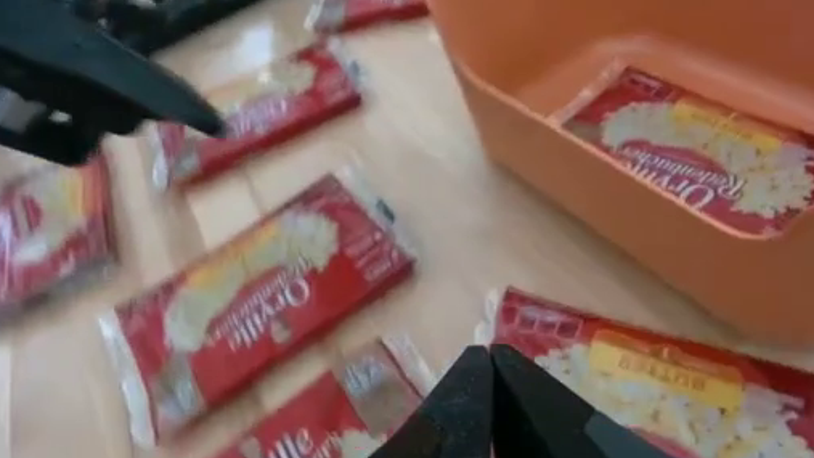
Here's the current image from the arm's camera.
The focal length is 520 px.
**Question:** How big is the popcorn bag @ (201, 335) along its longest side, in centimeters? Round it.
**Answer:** About 18 cm.

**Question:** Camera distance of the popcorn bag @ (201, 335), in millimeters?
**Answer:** About 284 mm.

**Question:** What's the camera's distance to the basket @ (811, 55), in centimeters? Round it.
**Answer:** About 27 cm.

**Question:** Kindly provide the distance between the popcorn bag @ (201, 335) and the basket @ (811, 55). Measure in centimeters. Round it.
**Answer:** About 36 cm.

